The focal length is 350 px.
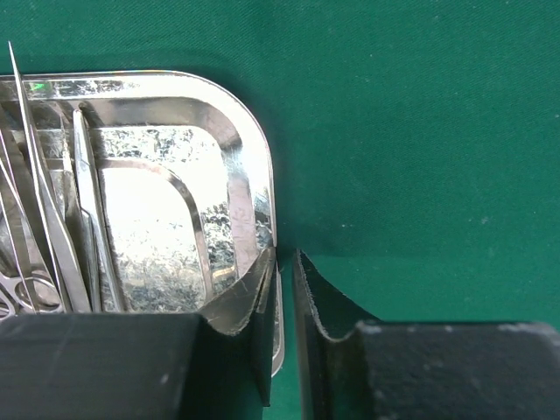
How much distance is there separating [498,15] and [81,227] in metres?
0.177

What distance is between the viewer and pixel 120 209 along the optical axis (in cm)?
15.0

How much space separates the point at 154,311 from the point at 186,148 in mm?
91

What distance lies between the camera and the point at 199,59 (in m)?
0.117

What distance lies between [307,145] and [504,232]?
0.089 metres

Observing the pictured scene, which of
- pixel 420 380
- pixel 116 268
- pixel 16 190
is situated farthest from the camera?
pixel 116 268

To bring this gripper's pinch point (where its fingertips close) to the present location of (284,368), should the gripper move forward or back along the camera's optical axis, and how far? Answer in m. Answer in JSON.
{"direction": "forward", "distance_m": 0.044}

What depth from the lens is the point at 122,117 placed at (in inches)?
5.06

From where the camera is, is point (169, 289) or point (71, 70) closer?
point (71, 70)

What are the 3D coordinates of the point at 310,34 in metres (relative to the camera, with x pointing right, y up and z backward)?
(0.008, 0.059, -0.111)

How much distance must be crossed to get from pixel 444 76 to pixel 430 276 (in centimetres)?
8.5

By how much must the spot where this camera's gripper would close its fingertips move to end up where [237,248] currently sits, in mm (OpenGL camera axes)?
(-20, 3, -3)

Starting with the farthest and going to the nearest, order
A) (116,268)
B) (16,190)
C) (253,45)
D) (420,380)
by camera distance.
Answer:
(116,268) > (16,190) > (253,45) > (420,380)

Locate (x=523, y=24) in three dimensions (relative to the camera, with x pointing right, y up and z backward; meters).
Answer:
(0.073, 0.059, -0.105)

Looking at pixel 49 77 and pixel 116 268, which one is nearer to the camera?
pixel 49 77

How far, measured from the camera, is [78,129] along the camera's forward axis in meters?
0.132

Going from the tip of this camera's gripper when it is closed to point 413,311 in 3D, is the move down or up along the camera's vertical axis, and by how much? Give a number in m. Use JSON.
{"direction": "down", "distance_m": 0.028}

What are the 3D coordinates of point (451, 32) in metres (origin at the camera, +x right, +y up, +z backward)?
(0.052, 0.058, -0.107)

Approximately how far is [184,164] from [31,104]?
2.33 inches

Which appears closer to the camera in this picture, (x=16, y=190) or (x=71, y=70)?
(x=71, y=70)

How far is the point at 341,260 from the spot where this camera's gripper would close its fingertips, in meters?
0.026

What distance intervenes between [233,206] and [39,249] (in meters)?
0.096

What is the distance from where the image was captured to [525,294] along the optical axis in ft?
0.509

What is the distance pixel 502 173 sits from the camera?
0.128 metres

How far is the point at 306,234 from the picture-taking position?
0.148 meters

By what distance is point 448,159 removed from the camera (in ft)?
0.417

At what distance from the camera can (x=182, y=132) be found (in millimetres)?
130
